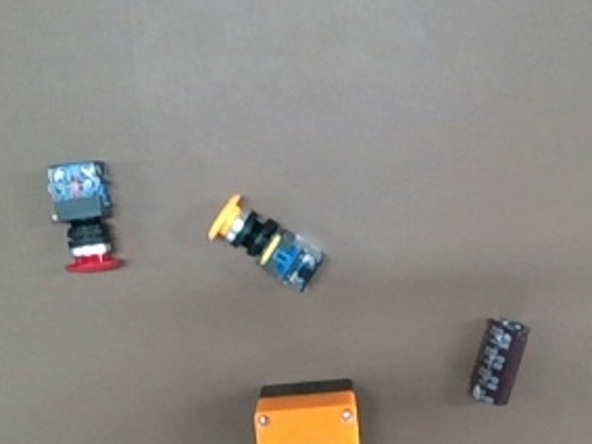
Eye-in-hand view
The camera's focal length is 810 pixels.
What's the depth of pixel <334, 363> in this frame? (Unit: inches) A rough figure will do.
approx. 24 in
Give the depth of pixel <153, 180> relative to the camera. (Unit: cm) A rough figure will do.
approx. 61 cm
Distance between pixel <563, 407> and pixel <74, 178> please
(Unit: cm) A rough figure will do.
approx. 41 cm
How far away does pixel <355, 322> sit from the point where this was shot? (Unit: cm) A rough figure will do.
approx. 61 cm
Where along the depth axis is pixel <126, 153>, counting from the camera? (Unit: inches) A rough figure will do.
approx. 24 in
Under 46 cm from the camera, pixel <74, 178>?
no
